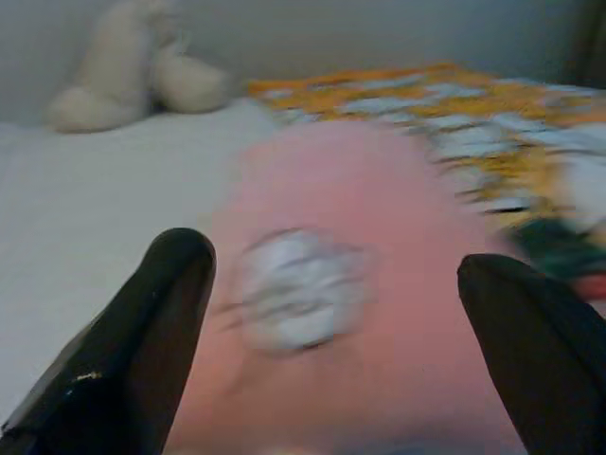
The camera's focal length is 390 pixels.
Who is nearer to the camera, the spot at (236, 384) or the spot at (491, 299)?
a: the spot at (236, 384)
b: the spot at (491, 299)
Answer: b
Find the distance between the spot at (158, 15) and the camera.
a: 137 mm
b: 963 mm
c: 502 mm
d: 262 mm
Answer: b
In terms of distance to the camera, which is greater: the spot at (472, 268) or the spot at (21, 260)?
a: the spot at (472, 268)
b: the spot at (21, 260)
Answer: b
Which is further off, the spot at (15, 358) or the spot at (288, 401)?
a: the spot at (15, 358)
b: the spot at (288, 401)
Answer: a
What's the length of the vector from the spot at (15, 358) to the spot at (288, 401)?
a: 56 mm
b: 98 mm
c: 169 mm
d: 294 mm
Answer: d
